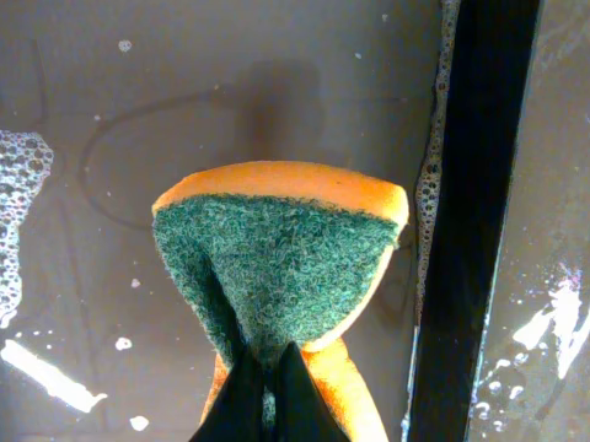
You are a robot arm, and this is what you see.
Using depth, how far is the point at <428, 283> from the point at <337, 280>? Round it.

The direct distance between the point at <428, 283> and the point at <337, 280> works out to 7 cm.

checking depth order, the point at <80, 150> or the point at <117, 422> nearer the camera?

Of the point at <80, 150> and the point at <117, 422>, the camera is closer to the point at <80, 150>.

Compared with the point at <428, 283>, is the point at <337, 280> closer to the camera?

Yes

